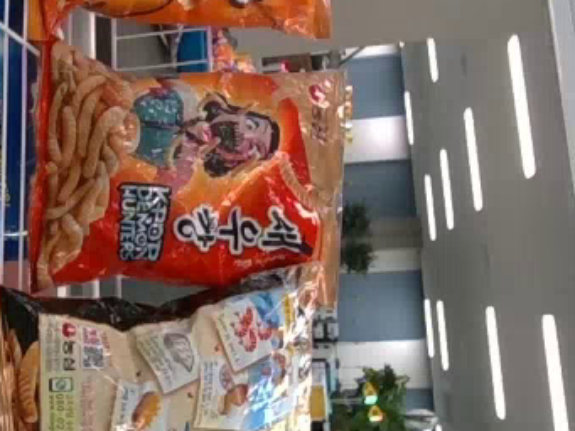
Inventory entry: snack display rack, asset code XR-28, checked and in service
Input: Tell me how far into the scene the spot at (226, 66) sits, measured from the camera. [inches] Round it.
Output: Approximately 62 inches
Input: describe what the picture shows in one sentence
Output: A sideways view of a store-like interior with packaged snacks on a wire rack at left, plants in the background and rows of ceiling lights at right.
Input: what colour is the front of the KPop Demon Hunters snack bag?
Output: red and orange
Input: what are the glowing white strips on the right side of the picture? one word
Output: Lights
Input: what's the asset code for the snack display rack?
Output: XR-28
